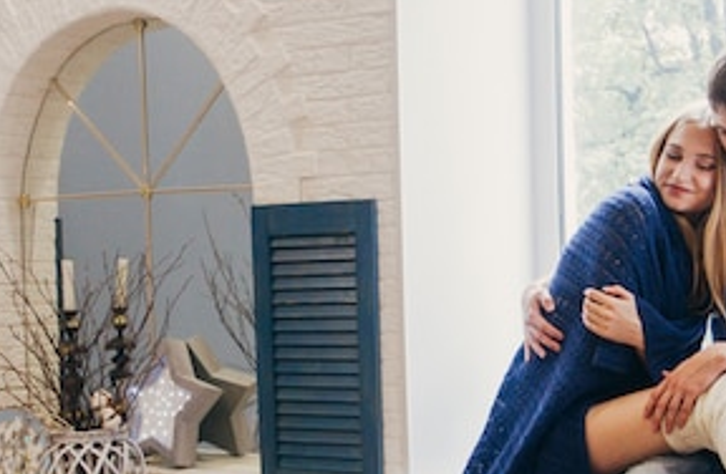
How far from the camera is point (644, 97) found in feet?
9.00

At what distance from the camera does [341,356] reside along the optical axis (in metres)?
2.53

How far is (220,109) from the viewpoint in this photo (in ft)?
9.59

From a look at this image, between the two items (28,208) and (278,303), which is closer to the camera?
(278,303)

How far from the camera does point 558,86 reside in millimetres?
2818

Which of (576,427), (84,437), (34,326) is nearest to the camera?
(576,427)

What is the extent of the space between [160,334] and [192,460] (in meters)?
0.34

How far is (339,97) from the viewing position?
8.39 ft

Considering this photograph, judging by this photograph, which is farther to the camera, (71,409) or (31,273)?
(31,273)

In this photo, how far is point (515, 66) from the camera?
2.82 metres

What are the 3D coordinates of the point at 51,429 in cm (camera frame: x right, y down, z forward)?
(-67, 42, 272)

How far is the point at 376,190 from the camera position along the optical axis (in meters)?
2.51

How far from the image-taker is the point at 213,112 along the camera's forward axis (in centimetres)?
293

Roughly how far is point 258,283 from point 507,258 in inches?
22.1

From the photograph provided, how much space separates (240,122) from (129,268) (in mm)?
555

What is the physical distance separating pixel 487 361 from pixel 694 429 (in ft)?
2.45

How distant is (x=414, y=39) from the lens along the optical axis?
99.1 inches

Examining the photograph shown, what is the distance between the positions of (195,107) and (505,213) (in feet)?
2.54

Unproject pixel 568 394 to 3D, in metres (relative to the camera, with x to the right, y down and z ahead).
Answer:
(0.37, 0.28, 2.15)

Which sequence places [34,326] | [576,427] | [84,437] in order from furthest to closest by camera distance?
[34,326] > [84,437] > [576,427]

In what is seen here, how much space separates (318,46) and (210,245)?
0.60 metres

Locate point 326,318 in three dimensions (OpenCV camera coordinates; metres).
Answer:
(-0.07, 0.17, 2.56)
